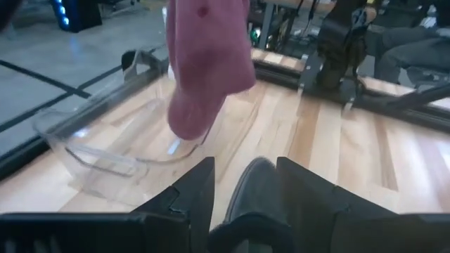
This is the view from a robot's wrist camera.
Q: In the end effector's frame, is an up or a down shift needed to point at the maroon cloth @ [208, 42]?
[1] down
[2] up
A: [2]
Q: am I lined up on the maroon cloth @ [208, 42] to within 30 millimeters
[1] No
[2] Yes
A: [1]
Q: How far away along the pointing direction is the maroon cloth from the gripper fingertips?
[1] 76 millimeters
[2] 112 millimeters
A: [2]
